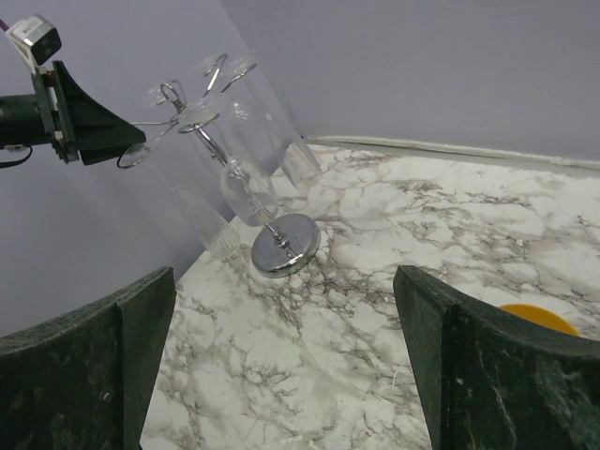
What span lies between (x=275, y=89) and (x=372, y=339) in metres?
0.67

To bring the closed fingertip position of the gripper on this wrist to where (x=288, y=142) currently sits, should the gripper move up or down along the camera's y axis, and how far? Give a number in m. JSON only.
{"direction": "up", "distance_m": 0.152}

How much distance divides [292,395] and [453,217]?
372 millimetres

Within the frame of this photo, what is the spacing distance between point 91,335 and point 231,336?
0.59 m

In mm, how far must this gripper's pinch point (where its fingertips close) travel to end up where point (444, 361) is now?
70

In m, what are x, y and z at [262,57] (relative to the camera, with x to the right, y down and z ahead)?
(-0.094, -0.400, 0.870)

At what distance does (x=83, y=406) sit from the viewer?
3.32 inches

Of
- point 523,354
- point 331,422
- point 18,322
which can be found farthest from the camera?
point 18,322

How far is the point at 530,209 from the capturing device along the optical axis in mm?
544

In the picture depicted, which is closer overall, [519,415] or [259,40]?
[519,415]

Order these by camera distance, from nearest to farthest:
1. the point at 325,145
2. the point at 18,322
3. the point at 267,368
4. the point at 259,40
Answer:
1. the point at 267,368
2. the point at 18,322
3. the point at 259,40
4. the point at 325,145

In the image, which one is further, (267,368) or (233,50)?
(233,50)

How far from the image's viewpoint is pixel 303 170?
61.0 cm

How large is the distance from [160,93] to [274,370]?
1.554ft

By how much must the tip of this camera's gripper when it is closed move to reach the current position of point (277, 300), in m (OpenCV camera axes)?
(-0.037, 0.112, 0.504)

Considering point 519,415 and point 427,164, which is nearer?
point 519,415

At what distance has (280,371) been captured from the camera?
1.827 feet

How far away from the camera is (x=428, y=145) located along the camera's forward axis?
0.74m

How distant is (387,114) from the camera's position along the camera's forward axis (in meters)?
0.76

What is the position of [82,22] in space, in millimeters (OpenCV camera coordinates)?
(-384, -357, 639)

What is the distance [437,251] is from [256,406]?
1.173ft

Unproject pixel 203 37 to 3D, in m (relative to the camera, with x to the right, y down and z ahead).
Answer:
(-0.210, -0.408, 0.787)

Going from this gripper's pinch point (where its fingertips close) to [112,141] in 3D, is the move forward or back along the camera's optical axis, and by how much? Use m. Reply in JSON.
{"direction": "forward", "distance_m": 0.304}

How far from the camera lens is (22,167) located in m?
0.63

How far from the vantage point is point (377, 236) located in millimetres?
643

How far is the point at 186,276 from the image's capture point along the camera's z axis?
0.82 m

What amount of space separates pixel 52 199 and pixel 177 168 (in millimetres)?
247
